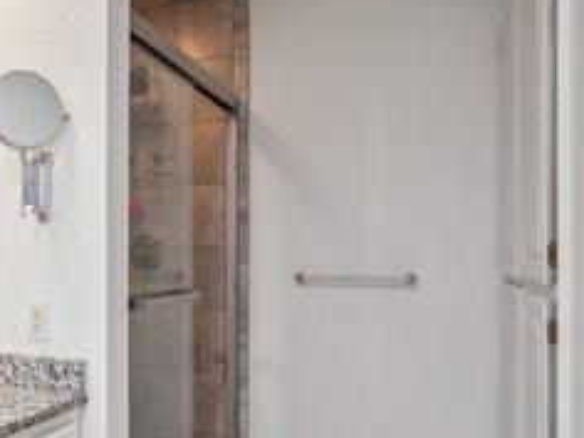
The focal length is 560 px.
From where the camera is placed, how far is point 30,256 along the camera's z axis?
1.48 metres

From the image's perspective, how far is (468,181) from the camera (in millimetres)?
2604

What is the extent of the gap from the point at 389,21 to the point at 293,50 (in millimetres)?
427

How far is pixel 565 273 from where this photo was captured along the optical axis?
4.83 feet

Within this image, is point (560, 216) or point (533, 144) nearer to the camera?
point (560, 216)

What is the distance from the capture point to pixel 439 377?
2.60 m

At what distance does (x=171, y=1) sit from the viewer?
282 centimetres

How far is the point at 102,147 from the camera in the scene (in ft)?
4.73

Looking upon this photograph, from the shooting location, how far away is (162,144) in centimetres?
209

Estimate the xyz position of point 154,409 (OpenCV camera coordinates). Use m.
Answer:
(-0.54, 0.72, 2.03)

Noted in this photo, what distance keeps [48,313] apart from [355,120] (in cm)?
170

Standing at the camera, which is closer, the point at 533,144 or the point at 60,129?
the point at 60,129

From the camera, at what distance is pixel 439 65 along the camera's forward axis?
2648mm

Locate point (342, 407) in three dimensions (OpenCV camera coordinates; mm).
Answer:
(178, 862, 2676)

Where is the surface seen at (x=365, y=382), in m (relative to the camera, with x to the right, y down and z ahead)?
(0.27, 0.74, 2.66)

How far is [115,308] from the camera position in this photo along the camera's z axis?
1.49 metres

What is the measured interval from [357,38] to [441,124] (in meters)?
0.54

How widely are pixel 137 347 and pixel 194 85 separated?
113cm

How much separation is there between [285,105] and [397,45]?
0.53m

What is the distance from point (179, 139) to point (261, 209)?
0.64m
